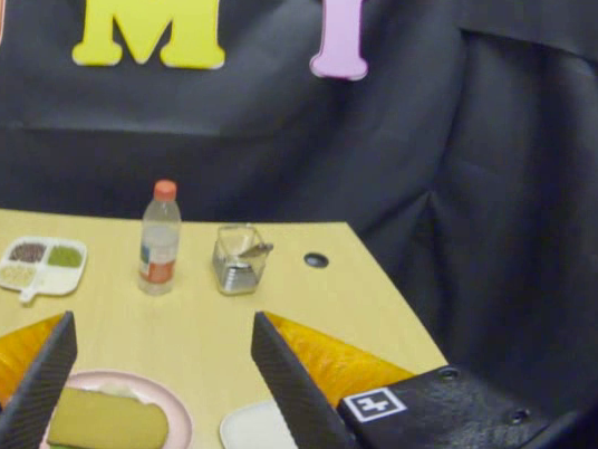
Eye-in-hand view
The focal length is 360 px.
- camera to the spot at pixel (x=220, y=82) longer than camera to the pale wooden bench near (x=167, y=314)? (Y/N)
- Y
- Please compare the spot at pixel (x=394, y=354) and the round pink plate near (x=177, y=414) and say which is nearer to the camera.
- the round pink plate near (x=177, y=414)
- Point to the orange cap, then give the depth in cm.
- (x=166, y=191), 47.1 centimeters
